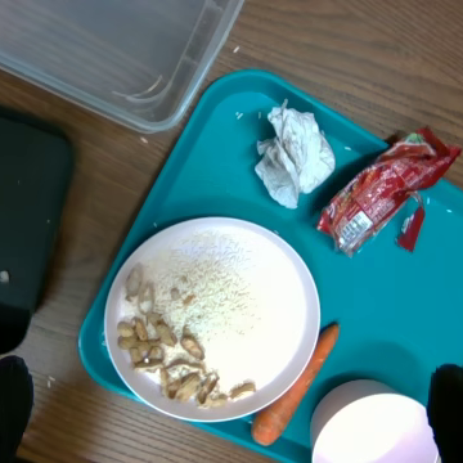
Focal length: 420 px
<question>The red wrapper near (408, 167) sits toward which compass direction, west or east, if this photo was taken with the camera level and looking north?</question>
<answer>East</answer>
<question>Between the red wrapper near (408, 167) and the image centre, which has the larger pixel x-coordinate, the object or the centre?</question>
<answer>The object</answer>
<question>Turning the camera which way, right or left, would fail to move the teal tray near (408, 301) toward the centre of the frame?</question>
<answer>Left</answer>
